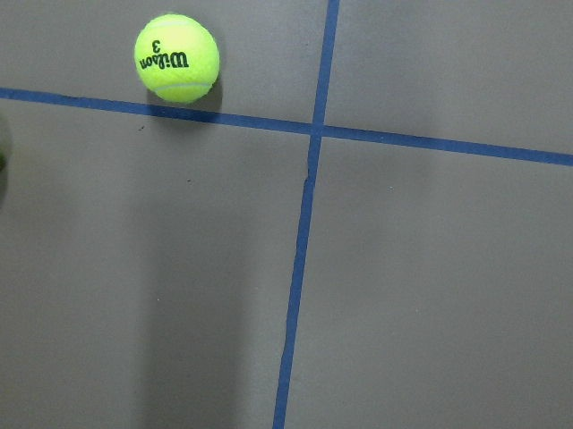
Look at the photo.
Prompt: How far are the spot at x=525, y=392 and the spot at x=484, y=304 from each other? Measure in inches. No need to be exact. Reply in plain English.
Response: A string stretched from the spot at x=525, y=392 to the spot at x=484, y=304 would measure 3 inches.

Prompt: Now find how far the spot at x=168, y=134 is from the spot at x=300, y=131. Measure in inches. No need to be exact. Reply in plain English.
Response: As the crow flies, the spot at x=300, y=131 to the spot at x=168, y=134 is 5 inches.

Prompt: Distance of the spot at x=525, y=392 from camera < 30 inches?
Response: yes

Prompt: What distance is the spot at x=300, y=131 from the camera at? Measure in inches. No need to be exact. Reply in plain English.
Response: Measured from the camera, the spot at x=300, y=131 is 15 inches away.

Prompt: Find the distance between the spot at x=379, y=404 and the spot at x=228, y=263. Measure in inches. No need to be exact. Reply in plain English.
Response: As the crow flies, the spot at x=379, y=404 to the spot at x=228, y=263 is 7 inches.

